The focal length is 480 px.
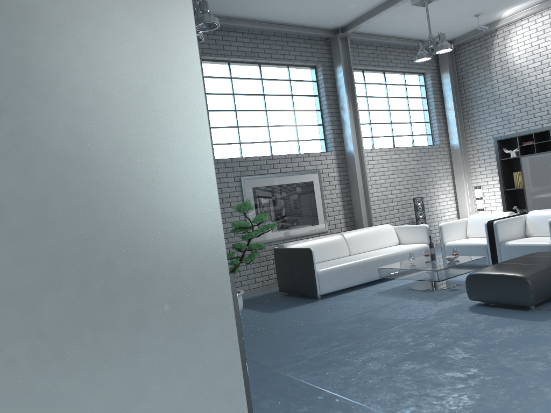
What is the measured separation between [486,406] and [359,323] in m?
2.05

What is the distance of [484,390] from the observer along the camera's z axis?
9.13ft

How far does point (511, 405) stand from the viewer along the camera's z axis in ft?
8.39

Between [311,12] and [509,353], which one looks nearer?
[509,353]

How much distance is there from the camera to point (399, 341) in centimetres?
390

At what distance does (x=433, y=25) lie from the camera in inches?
329

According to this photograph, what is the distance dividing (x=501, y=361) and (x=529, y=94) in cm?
677

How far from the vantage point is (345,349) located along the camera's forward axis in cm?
388

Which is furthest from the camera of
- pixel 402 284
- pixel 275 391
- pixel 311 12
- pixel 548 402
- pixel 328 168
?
pixel 328 168

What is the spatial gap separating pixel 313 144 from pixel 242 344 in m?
6.78

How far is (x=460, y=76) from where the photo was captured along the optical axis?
9.54m

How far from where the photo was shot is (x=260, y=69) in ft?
24.7

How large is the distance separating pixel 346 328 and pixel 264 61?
461 cm

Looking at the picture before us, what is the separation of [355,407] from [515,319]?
2027 millimetres

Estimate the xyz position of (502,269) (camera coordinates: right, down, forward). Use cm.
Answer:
(215, 60, 452)

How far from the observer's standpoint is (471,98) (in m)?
9.40

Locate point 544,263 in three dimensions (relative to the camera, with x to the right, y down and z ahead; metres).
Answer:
(2.57, 0.54, 4.55)

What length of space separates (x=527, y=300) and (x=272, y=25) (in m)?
5.21

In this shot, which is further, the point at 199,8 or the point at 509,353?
the point at 199,8

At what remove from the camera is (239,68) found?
7.34 m

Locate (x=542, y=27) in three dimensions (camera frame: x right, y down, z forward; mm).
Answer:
(4551, -3063, 8145)

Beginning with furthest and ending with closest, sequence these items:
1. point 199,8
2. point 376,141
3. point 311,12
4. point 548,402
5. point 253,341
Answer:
point 376,141
point 311,12
point 199,8
point 253,341
point 548,402

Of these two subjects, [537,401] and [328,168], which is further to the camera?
[328,168]
